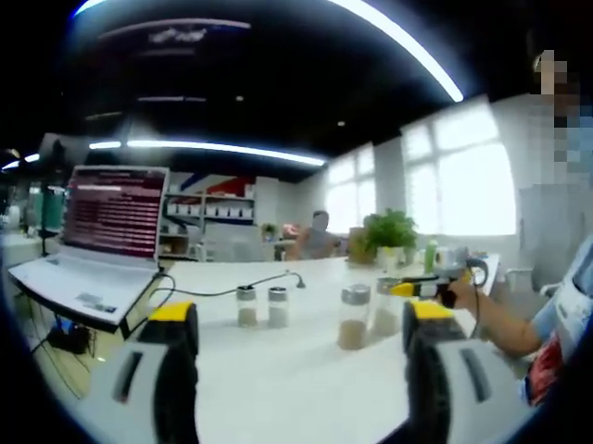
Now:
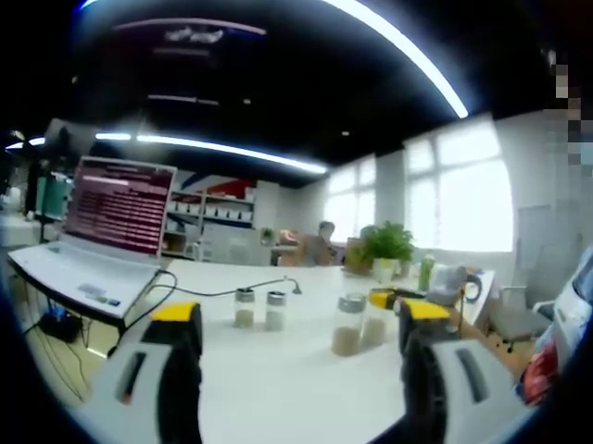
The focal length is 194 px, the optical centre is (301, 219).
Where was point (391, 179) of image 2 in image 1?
[390, 167]
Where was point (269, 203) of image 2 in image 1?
[269, 199]
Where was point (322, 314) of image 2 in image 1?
[327, 307]
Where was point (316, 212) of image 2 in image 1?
[316, 204]
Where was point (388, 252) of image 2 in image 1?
[392, 240]
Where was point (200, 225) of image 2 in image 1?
[202, 225]
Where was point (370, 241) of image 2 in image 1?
[372, 230]
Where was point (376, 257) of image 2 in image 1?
[380, 246]
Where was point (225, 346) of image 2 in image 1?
[226, 345]
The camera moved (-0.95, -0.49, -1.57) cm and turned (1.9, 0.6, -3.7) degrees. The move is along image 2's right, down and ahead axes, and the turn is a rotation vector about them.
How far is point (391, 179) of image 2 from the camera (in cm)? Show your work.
In image 1: (390, 167)
Lens distortion: too large to triangulate
Estimated depth ≈ 301.6 cm
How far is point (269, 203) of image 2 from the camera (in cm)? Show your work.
In image 1: (269, 199)
Lens distortion: small
With the camera's turn undone = (269, 199) rotated by (-1.9, -0.6, 3.7) degrees = (268, 203)
Disparity in x = 268 - 269 = -1 px, too small to triangulate
Estimated depth ≈ 567.8 cm
